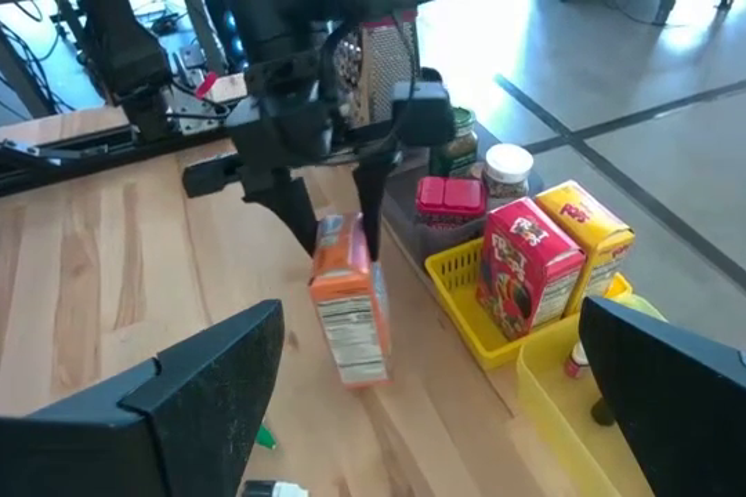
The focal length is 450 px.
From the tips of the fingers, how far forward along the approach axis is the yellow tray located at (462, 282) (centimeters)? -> 31 cm.
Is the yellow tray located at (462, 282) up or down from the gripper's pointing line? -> Down.
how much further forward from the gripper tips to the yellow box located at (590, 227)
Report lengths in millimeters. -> 232 mm.
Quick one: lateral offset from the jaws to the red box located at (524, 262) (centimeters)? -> Right 8 cm.
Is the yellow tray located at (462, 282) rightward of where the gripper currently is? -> Yes.
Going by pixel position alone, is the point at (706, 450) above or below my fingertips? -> Below.
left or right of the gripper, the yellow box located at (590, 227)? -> Right.
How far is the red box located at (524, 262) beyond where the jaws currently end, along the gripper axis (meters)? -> 0.22 m.
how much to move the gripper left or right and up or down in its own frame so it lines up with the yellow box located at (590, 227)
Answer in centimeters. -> Right 14 cm; down 5 cm.
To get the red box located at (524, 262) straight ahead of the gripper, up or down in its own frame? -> Down.
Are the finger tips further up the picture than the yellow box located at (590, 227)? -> No.
